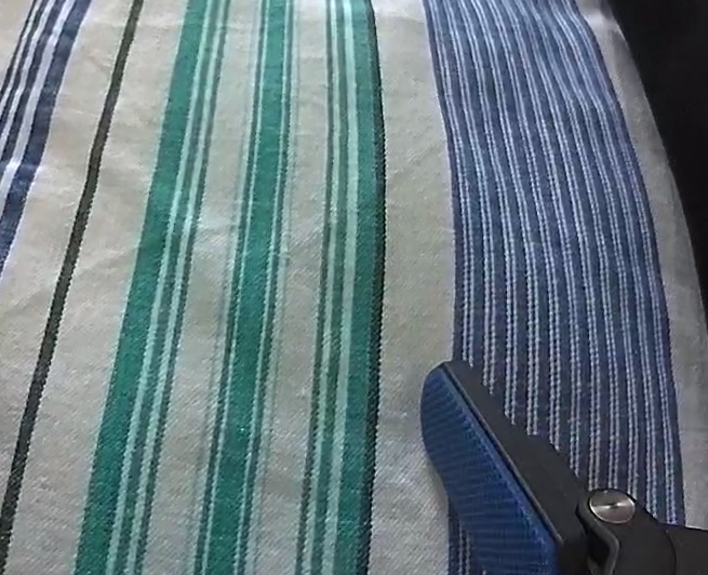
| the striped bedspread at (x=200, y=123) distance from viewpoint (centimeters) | 14.4 |
